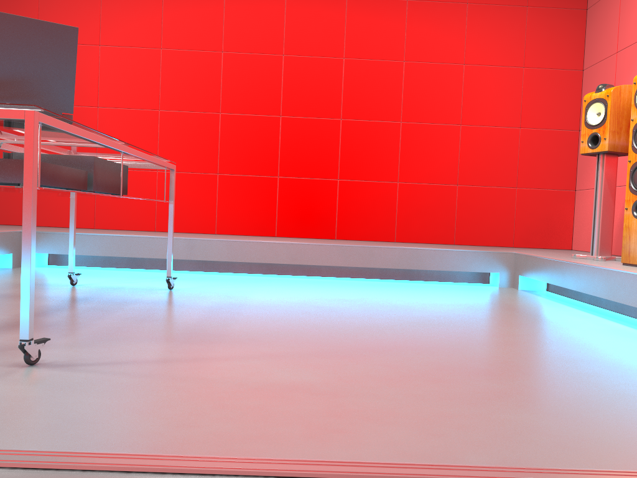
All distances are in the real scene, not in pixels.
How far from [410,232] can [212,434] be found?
12.1ft

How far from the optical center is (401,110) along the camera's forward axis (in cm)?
458

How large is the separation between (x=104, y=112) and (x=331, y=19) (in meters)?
2.01

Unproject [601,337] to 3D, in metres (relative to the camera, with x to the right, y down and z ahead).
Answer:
(1.14, 0.40, 2.23)

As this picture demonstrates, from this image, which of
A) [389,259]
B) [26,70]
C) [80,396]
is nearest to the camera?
[80,396]

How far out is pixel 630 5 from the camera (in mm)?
3950

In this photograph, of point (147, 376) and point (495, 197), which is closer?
point (147, 376)

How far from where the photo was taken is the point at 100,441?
1.02 metres

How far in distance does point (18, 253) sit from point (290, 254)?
184cm

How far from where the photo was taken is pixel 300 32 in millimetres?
4535

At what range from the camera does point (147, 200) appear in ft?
8.30

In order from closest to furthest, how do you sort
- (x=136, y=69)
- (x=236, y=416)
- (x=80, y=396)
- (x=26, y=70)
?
(x=236, y=416) → (x=80, y=396) → (x=26, y=70) → (x=136, y=69)

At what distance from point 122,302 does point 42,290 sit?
1.81 ft

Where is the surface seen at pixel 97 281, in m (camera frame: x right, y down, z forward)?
(-1.28, 0.25, 3.21)

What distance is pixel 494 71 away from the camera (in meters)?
4.58

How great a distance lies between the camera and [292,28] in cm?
453

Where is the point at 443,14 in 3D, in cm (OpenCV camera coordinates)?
(103, -186, 455)

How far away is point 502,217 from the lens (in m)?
4.63

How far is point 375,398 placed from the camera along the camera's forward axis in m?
1.34

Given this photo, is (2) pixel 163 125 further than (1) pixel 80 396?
Yes

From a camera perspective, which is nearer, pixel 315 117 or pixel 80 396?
pixel 80 396

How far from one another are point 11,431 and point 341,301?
1948 millimetres

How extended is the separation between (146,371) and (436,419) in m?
0.77
